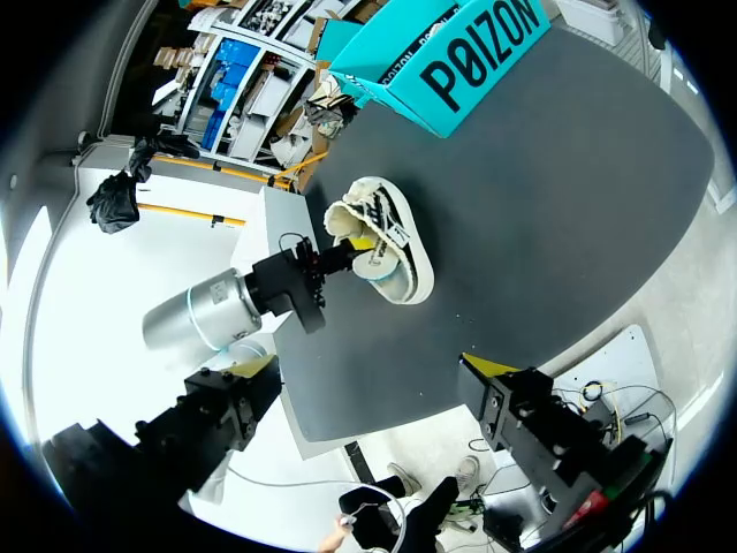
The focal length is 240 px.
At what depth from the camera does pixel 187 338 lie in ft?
0.80

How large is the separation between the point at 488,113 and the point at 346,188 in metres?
0.36

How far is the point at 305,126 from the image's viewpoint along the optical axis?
201.0 centimetres

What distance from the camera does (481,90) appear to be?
0.943ft

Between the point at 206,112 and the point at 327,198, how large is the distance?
3014 mm

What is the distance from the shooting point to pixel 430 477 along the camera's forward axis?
1.06m

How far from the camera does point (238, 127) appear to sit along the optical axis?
1.66 m

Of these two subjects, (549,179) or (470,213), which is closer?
(549,179)

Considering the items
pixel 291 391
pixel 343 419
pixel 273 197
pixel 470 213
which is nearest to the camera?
pixel 470 213

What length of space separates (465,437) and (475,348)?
1.06 metres

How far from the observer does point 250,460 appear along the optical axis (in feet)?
3.37

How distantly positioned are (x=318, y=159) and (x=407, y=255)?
204.8 cm

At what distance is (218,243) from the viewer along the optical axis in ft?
5.47

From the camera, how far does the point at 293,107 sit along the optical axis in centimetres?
213.7

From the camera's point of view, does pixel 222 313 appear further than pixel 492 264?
No

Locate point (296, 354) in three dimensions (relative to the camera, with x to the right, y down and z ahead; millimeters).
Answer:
(-215, 231, 656)

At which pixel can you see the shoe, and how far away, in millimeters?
(387, 248), 366 millimeters

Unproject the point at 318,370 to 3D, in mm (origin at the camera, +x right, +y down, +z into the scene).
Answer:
(-132, 241, 570)
